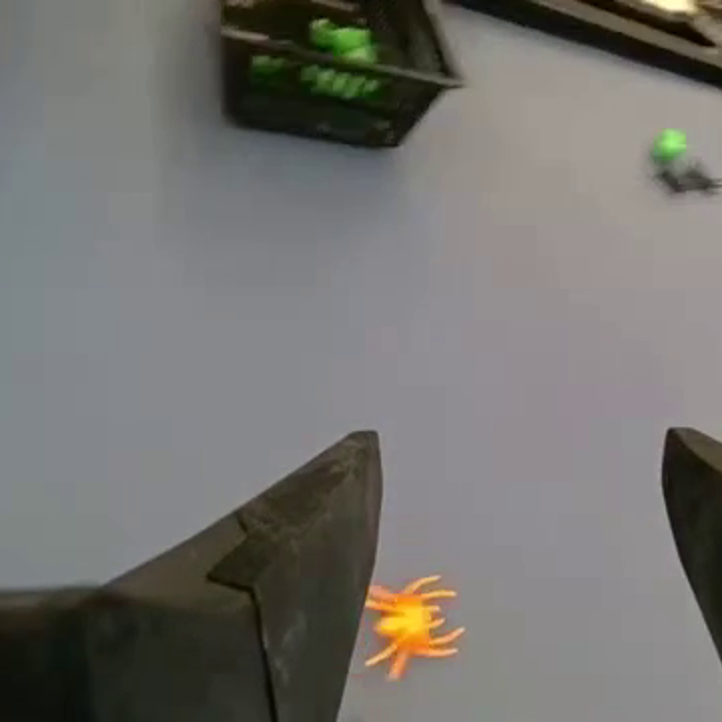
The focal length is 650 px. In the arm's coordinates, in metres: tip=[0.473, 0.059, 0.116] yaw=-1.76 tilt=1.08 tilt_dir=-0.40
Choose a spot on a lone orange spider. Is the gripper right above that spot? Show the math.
Lone orange spider: pixel (408, 616)
Spot straight below the gripper: (350, 649)
Error right in the picture ~ 0.017 m
Error up in the picture ~ 0.011 m
Picture right, in the arm's axes = (cos(yaw), sin(yaw)) = (cos(-1.76), sin(-1.76)) = (-0.188, -0.982)
Picture up, in the arm's axes = (-sin(yaw), cos(yaw)) = (0.982, -0.188)
Move = error right * picture right + error up * picture up = 0.017 * (-0.188, -0.982) + 0.011 * (0.982, -0.188) = (0.008, -0.019) m
Goal = tip + move = (0.473, 0.059) + (0.008, -0.019) = (0.481, 0.040) m
Distance to move = sqrt(0.008**2 + (-0.019)**2) = 0.021 m
Lined up (within 0.02 m)? 0.021 >= 0.02, so no
